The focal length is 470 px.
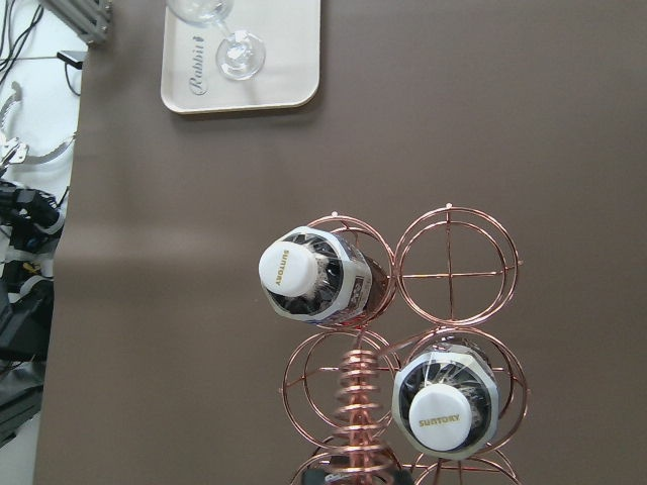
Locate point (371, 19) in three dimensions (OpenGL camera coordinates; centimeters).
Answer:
(6.3, 29.8, -61.9)

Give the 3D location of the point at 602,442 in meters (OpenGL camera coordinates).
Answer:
(0.305, -0.216, -0.513)

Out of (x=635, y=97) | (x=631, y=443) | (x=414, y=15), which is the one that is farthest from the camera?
(x=414, y=15)

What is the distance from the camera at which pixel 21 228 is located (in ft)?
2.400

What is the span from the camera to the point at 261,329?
590 millimetres

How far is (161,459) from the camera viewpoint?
0.587m

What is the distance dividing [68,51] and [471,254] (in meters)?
0.713

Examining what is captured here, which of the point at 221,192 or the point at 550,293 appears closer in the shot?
the point at 550,293

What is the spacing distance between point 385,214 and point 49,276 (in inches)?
21.69

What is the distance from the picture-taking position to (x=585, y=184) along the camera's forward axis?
0.550 metres

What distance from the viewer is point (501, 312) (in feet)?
1.796

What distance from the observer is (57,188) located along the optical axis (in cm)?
76.5

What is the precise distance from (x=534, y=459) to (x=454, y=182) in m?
0.328

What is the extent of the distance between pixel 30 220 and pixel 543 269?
737 millimetres

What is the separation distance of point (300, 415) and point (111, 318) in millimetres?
280

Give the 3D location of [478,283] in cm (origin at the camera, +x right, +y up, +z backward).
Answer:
(18.3, -4.5, -55.6)

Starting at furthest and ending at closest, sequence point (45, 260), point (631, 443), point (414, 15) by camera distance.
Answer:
point (45, 260) → point (414, 15) → point (631, 443)

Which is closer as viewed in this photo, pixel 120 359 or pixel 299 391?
pixel 299 391

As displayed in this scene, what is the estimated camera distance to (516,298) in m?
0.547

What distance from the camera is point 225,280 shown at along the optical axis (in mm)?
605

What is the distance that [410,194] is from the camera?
1.910ft

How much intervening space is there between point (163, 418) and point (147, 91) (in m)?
0.442
